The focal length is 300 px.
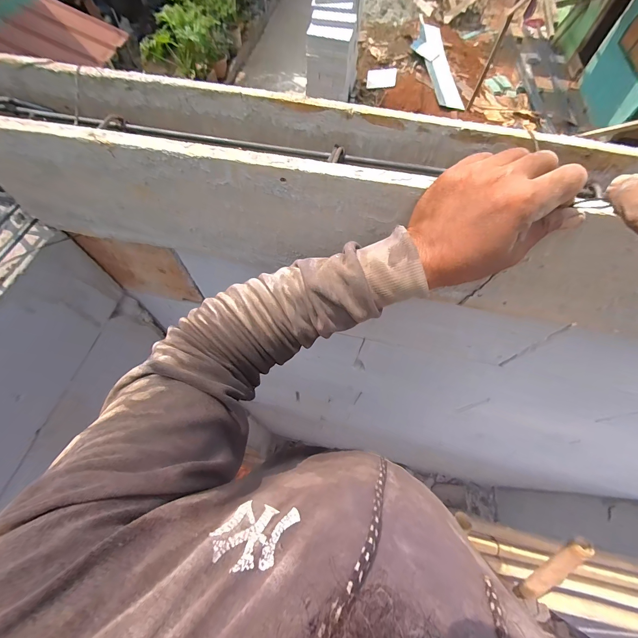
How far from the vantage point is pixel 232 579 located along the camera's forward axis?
169 mm

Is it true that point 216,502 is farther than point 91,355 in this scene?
No

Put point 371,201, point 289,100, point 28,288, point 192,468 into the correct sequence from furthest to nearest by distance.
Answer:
point 28,288
point 289,100
point 371,201
point 192,468

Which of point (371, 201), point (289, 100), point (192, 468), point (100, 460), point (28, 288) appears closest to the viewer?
point (100, 460)

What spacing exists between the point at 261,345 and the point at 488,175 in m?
0.246

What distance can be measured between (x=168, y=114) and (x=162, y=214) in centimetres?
12.1

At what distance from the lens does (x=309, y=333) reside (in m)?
0.307

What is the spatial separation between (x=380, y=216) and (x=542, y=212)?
13.8 centimetres

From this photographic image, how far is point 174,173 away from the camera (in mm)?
318

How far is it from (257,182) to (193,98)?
14.4 cm

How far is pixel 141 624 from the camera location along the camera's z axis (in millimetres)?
141

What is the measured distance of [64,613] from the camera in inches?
5.37

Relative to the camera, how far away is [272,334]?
30.4 centimetres

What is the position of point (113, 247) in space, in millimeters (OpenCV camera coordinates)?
(-345, -120, 503)

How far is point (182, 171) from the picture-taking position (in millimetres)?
313

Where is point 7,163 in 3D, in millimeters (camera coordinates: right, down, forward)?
(-386, -193, 370)

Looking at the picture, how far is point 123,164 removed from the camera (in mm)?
321

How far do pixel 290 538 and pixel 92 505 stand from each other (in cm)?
12.6

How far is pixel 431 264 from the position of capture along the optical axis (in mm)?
255

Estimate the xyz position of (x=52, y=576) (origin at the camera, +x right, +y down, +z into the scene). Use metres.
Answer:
(-0.129, 0.124, 0.144)

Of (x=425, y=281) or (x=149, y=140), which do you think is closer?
(x=425, y=281)

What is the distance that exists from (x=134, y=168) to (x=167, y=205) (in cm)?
5.1

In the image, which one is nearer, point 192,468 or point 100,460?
point 100,460
